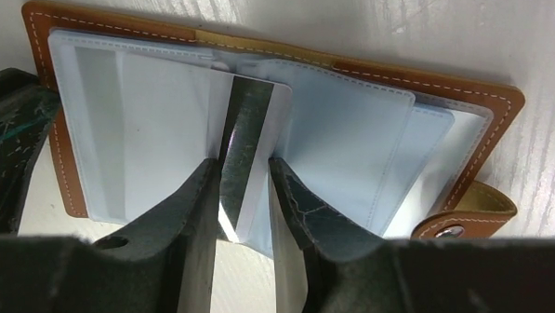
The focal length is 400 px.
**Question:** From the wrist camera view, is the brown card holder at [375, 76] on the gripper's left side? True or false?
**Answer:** false

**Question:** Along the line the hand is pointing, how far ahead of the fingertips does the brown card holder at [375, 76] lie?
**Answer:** 1.1 centimeters

